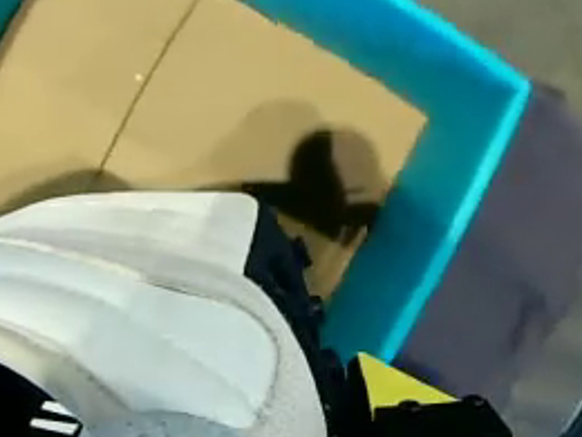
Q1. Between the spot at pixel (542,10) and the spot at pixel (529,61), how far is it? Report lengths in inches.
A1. It comes to 7.2 in.

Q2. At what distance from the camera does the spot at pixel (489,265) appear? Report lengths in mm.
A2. 389 mm from the camera.

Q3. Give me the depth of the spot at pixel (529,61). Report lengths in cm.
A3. That's 118.0 cm.

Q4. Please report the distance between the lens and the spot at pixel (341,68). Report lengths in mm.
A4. It's about 351 mm away.

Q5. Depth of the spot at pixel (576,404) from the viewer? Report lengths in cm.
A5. I'd say 42.6 cm.

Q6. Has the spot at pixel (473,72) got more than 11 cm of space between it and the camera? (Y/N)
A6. Y

